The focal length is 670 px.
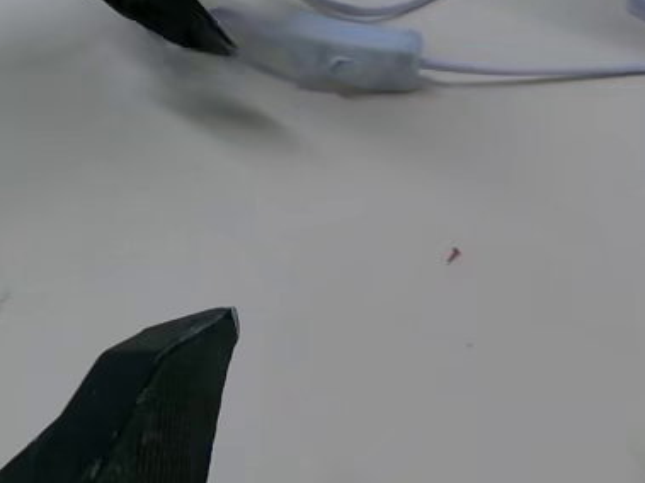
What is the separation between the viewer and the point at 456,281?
0.703 ft

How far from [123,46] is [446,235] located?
21.5cm

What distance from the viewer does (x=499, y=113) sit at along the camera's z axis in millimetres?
276

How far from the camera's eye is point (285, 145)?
11.15 inches

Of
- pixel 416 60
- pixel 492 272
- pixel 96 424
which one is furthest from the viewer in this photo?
pixel 416 60

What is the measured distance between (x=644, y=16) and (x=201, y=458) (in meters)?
0.31

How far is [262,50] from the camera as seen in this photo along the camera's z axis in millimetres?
316

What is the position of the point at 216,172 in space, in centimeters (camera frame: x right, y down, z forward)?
(-4.2, -2.8, 27.8)

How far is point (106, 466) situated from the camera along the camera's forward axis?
6.2cm

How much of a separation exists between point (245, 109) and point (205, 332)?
0.747 ft

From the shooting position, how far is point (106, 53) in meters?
0.36

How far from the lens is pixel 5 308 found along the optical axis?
24.4 cm

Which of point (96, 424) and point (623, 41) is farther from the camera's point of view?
point (623, 41)

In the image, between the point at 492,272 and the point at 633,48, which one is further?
the point at 633,48

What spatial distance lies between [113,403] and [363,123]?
0.752 ft

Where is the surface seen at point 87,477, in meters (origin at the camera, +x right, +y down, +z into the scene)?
(-0.021, 0.021, 0.061)

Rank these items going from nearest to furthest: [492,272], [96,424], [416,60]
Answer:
[96,424] < [492,272] < [416,60]

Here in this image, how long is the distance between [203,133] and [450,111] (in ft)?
0.35

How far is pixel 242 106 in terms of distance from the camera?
308 mm

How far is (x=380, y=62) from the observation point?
287mm

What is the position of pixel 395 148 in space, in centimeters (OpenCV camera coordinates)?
(3.0, -3.7, 26.9)

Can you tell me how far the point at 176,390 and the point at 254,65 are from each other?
26.8 centimetres
